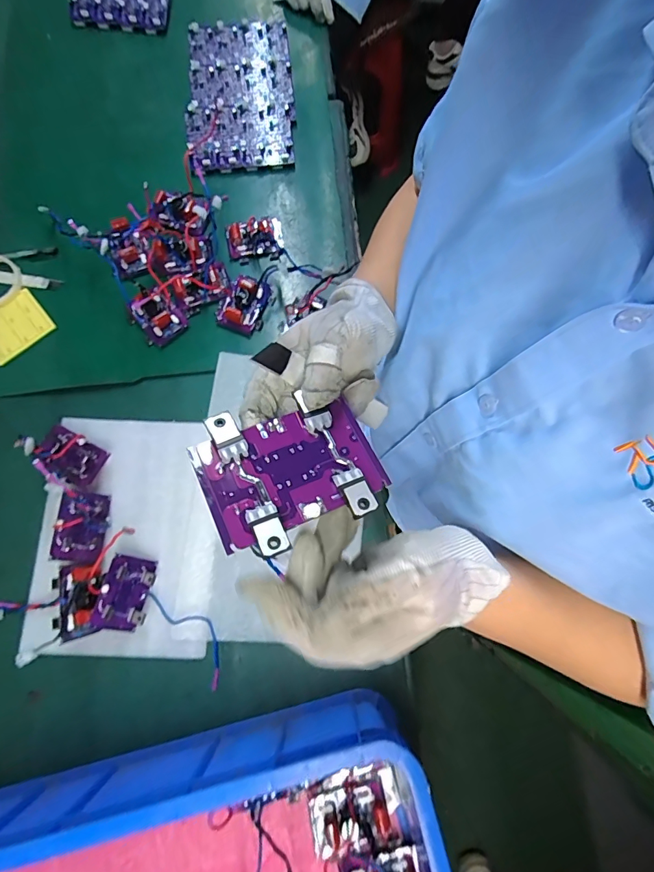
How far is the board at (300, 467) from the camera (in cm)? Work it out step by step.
Edges: (208, 508), (365, 436)
Actual span ≈ 9.6 cm
Apparent span = sqrt((365 - 208)^2 + (508 - 436)^2) = 173 px
Focal length ≈ 450 px
Distance = focal length * actual span / apparent span = 450 * 9.6 / 173 = 25.0 cm
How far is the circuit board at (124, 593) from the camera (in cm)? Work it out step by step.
Edges: (134, 556), (113, 630)
Actual span ≈ 10.6 cm
Apparent span = sqrt((134 - 113)^2 + (630 - 556)^2) = 77 px
Distance = focal length * actual span / apparent span = 450 * 10.6 / 77 = 61.9 cm
